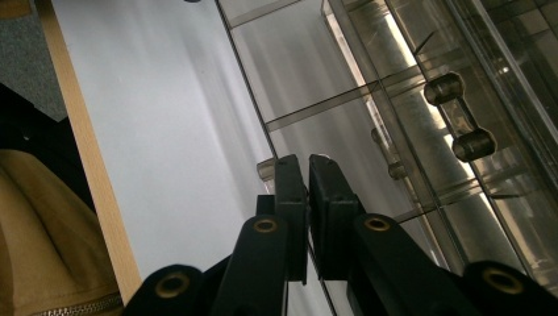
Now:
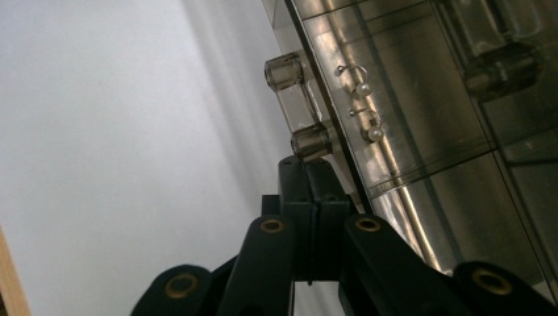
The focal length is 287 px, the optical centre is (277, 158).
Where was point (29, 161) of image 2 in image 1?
[147, 196]
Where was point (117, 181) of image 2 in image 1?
[209, 210]
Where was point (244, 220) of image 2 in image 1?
hidden
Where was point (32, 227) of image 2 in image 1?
[149, 244]
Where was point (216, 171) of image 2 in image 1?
hidden
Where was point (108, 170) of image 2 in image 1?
[202, 202]
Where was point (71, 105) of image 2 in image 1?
[176, 156]
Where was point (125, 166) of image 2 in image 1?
[214, 199]
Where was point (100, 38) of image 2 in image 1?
[195, 107]
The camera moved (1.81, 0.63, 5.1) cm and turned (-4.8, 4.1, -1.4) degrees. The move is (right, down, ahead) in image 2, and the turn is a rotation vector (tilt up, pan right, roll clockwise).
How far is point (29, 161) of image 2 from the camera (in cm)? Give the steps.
Match in image 1: (147, 196)
Lens distortion: small
With the camera's turn undone = (147, 196) rotated by (4.8, -4.1, 1.4) degrees = (122, 169)
Parallax in x = 122 - 29 = 93 px
Pixels from centre = 122 - 277 = -155 px
Depth = (focal length * move right - pixels from centre * move ahead) / parallax = (287 * 1.81 - (-155) * 5.1) / 93 = (519.47 - (-790.5)) / 93 = 1309.97 / 93 = 14.1 cm
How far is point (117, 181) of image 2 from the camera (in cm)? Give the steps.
Match in image 1: (209, 210)
Lens distortion: small
With the camera's turn undone = (209, 210) rotated by (4.8, -4.1, 1.4) degrees = (187, 184)
Parallax in x = 187 - 117 = 70 px
Pixels from centre = 187 - 277 = -90 px
Depth = (focal length * move right - pixels from centre * move ahead) / parallax = (287 * 1.81 - (-90) * 5.1) / 70 = (519.47 - (-459)) / 70 = 978.47 / 70 = 14.0 cm
